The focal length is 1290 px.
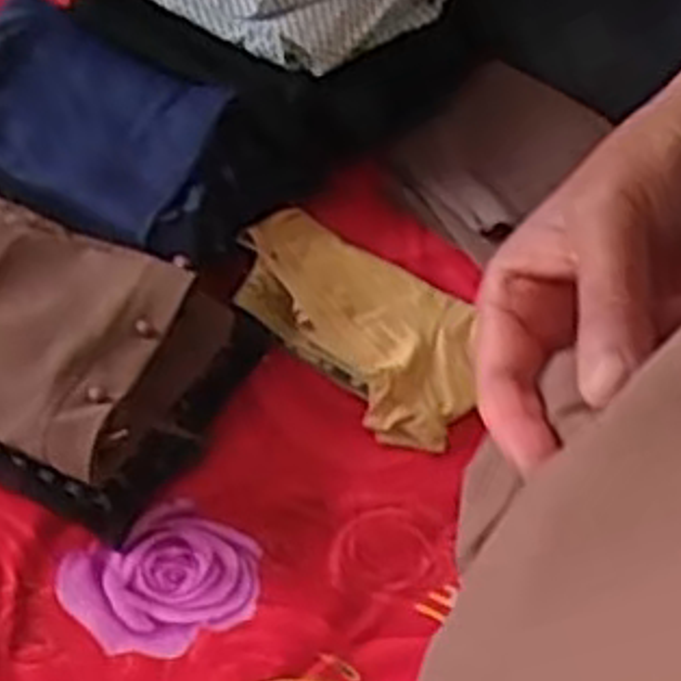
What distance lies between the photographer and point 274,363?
1007mm

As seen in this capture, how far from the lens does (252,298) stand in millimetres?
1001

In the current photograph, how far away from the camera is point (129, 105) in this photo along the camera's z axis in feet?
3.453

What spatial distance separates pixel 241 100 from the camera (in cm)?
102.4

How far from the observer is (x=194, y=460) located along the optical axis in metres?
0.954

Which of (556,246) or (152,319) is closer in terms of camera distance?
(556,246)

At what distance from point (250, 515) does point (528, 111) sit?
1.350ft

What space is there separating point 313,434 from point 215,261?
0.160 metres

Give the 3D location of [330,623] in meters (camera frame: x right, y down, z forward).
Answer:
(-0.007, 0.199, 0.891)

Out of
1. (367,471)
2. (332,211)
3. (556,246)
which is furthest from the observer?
(332,211)

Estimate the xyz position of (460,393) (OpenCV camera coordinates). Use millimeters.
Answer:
(91, 40, 971)

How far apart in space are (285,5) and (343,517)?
39.7 centimetres

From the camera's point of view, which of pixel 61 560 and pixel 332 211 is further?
pixel 332 211

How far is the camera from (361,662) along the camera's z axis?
34.46 inches

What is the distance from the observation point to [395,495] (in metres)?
0.945

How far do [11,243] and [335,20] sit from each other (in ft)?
0.998

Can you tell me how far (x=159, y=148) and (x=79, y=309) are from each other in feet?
0.636

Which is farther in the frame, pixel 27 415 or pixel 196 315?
pixel 196 315

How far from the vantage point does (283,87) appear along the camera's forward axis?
3.330ft

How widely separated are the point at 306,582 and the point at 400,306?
234 mm

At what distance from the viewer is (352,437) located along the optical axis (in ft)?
3.173

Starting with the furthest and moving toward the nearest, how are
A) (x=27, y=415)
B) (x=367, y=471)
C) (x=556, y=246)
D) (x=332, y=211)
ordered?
(x=332, y=211), (x=367, y=471), (x=27, y=415), (x=556, y=246)

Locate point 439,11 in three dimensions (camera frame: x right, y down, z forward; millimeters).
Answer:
(82, -273, 1099)
